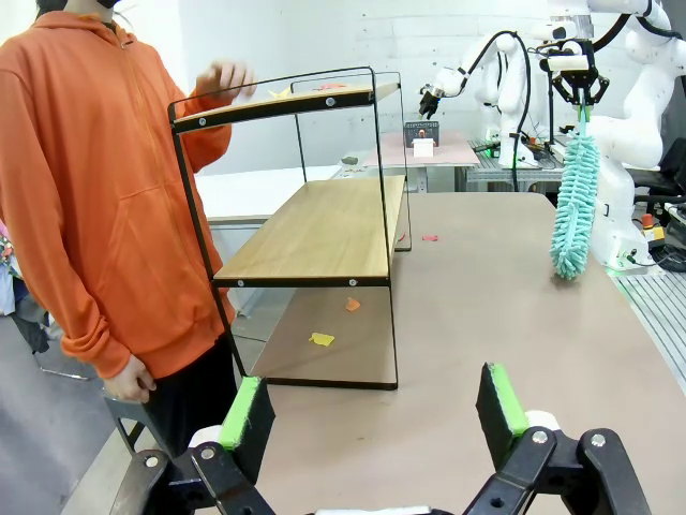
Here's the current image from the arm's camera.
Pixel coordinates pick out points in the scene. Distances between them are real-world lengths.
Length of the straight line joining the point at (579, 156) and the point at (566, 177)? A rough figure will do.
5 cm

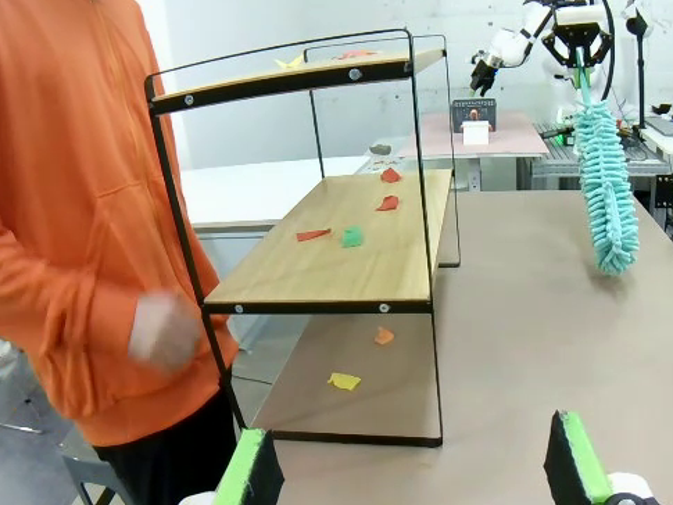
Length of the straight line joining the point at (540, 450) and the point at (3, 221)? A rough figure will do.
59 cm

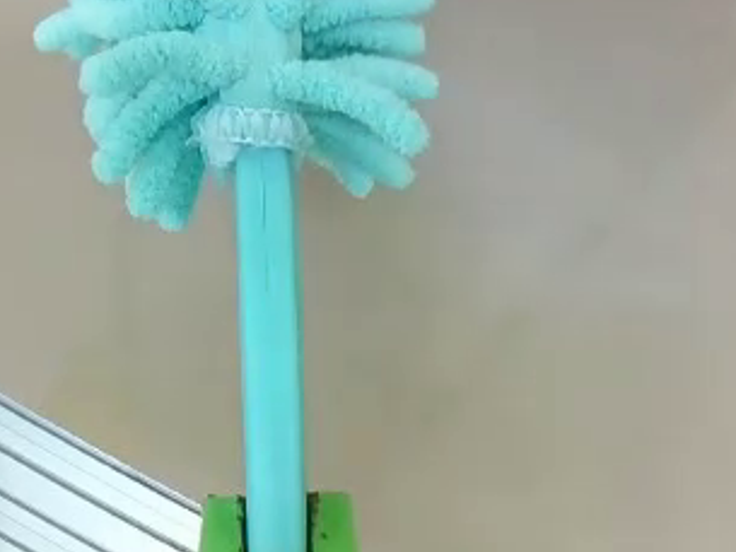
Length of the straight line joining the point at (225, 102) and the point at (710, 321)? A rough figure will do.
30 cm

